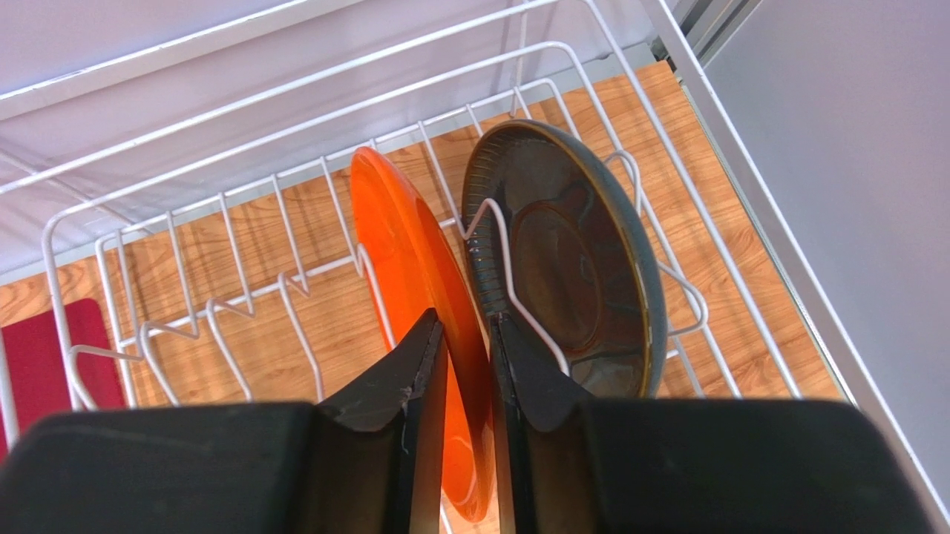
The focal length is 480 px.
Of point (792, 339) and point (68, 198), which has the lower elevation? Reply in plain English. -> The one that's lower is point (792, 339).
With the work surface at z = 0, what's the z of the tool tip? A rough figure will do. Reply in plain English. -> The fingertips are 12 cm off the work surface.
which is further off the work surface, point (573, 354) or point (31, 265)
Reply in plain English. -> Of point (573, 354) and point (31, 265), point (573, 354) is higher.
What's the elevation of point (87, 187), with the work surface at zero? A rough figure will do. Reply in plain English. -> Point (87, 187) is 4 cm above the work surface.
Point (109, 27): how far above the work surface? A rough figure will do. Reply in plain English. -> Measured up from the work surface, point (109, 27) is at 12 cm.
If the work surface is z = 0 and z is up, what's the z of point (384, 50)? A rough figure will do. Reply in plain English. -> Relative to the work surface, the height of point (384, 50) is 7 cm.
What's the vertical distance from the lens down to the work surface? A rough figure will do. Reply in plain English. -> The lens's height over the work surface is 27 cm.
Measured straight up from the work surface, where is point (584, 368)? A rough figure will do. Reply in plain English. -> Relative to the work surface, the height of point (584, 368) is 8 cm.
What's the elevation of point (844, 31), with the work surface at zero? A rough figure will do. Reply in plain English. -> Measured up from the work surface, point (844, 31) is at 6 cm.
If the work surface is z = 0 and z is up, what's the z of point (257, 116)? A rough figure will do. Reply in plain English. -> Relative to the work surface, the height of point (257, 116) is 5 cm.
